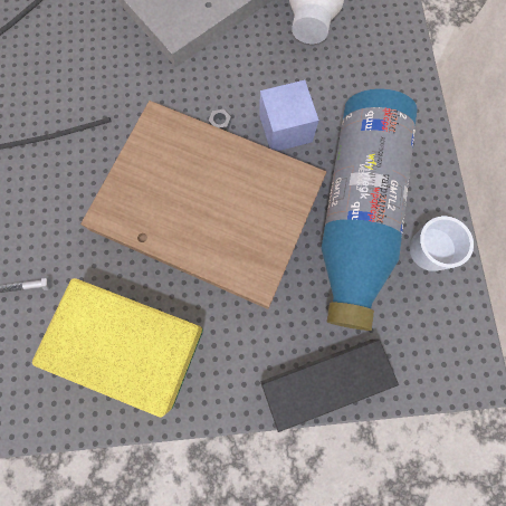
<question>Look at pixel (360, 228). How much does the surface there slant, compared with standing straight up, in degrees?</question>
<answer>74°</answer>
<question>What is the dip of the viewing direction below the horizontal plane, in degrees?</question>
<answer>78°</answer>
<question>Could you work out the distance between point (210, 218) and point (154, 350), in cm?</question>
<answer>10cm</answer>
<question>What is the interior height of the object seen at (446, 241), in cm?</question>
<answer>2cm</answer>
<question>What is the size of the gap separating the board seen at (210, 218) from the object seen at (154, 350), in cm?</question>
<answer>3cm</answer>
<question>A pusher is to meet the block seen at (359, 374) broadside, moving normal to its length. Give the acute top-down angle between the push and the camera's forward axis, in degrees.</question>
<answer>20°</answer>
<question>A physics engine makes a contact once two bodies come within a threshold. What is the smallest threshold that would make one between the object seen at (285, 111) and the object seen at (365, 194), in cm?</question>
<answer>2cm</answer>
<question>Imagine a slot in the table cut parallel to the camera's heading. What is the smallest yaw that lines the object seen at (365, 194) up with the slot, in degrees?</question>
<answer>11°</answer>
